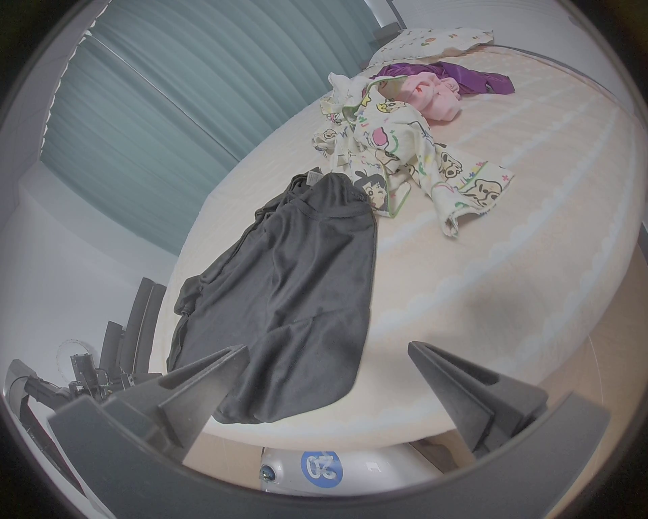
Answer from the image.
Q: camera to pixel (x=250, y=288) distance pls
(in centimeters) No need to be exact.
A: Around 26cm.
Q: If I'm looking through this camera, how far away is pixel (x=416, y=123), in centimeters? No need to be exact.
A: 14cm or so.
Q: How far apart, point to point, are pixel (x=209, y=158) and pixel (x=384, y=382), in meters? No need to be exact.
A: I get 1.88m.
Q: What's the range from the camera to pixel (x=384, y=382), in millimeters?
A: It's about 116mm away.
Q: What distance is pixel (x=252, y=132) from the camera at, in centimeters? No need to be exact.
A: Close to 122cm.
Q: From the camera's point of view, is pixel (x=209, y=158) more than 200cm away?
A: no
